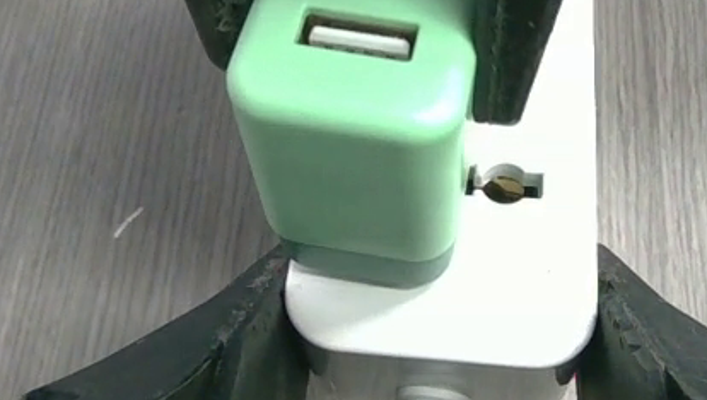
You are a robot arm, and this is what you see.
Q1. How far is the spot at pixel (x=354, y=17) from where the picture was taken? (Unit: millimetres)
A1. ~80 millimetres.

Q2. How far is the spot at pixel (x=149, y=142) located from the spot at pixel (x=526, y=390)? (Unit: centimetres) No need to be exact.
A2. ~13 centimetres.

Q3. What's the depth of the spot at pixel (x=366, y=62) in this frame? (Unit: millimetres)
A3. ~77 millimetres.

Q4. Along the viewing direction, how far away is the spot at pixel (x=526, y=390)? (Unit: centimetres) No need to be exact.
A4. ~12 centimetres.

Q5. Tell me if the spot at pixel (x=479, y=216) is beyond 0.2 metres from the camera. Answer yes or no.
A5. No.

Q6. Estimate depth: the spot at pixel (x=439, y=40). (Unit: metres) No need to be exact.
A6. ~0.08 metres.

